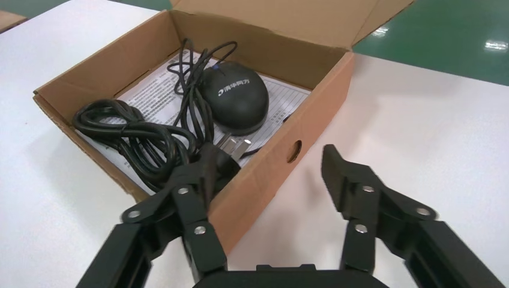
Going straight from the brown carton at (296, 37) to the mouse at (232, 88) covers 80 mm.
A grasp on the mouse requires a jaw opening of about 57 mm.
